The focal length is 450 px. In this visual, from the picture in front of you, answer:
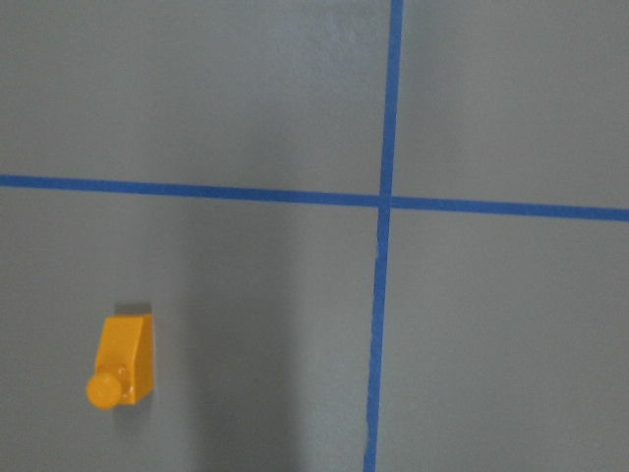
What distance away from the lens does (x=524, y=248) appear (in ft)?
1.204

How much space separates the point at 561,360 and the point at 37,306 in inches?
17.18

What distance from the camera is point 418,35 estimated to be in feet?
1.217

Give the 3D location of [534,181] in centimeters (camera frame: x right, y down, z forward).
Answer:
(17.6, -4.3, 36.7)

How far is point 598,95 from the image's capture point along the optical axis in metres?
0.364

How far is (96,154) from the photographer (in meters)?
0.383

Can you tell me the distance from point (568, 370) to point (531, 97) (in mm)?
222

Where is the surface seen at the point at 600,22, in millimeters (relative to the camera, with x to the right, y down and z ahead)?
(229, -171, 364)

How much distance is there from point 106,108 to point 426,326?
0.322 m

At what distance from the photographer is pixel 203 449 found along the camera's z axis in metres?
0.378

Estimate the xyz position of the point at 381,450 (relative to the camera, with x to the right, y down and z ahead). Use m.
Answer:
(0.054, 0.177, 0.371)

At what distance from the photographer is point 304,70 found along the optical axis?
37.5 centimetres

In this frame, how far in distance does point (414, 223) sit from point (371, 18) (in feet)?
0.565

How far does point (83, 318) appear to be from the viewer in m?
0.383

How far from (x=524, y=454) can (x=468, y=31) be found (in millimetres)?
346

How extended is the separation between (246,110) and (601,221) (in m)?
0.302

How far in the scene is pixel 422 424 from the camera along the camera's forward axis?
370 mm

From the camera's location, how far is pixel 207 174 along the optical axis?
0.379 m
